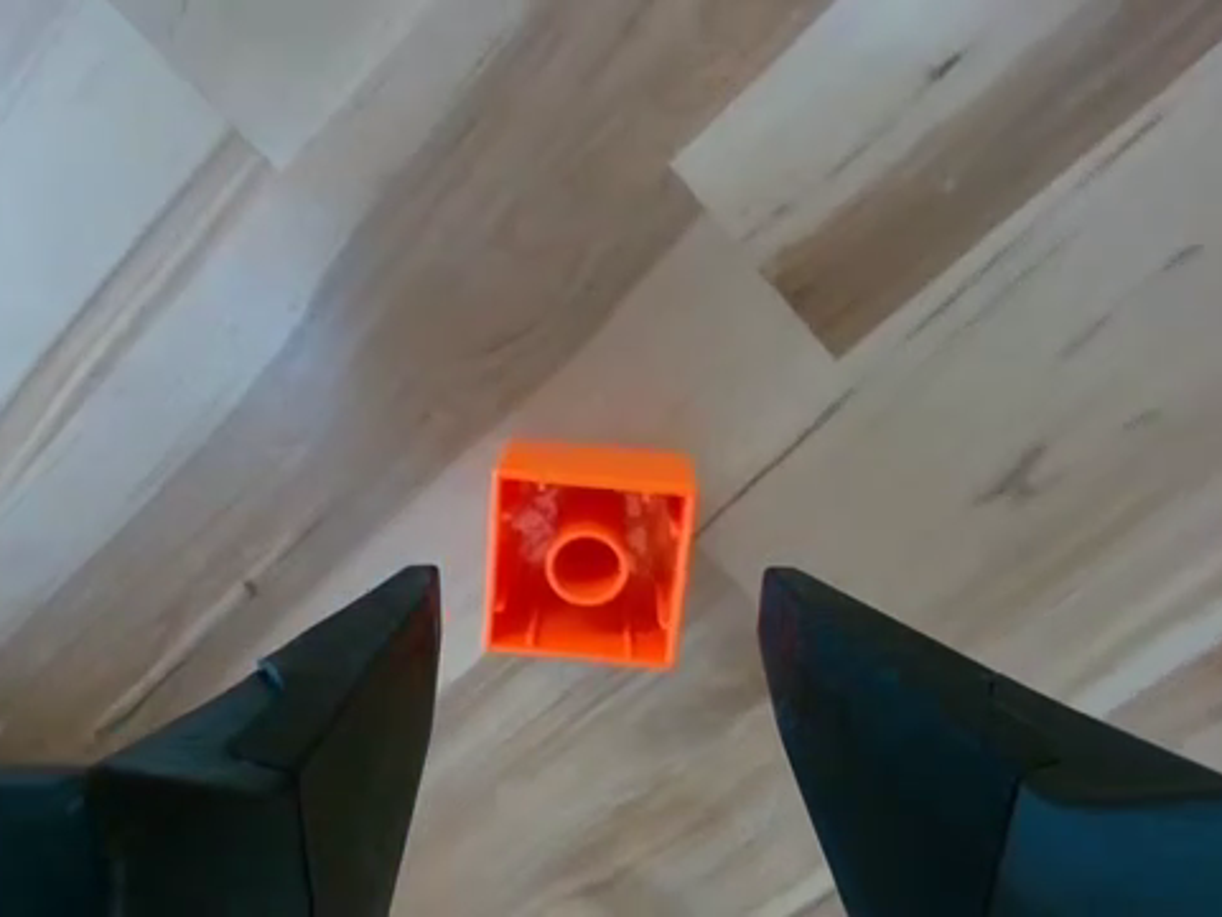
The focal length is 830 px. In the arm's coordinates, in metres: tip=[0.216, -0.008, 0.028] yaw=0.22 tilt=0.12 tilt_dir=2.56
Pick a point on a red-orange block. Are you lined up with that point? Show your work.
Red-orange block: at (591, 520)
Where the gripper would land: (614, 541)
Error right in the image ≈ -0.003 m
Error up in the image ≈ 0.004 m
Image right, in the arm's axes = (cos(yaw), sin(yaw)) = (cos(0.22), sin(0.22)) = (0.976, 0.218)
Image up, in the arm's axes = (-sin(yaw), cos(yaw)) = (-0.218, 0.976)
Move = error right · image right + error up · image up = -0.003 · (0.976, 0.218) + 0.004 · (-0.218, 0.976) = (-0.004, 0.003) m
Target = tip + move = (0.216, -0.008) + (-0.004, 0.003) = (0.212, -0.005) m
Length of the move = √((-0.004)² + 0.003²) = 0.005 m
Lined up (within 0.02 m)? 0.005 < 0.02, so yes
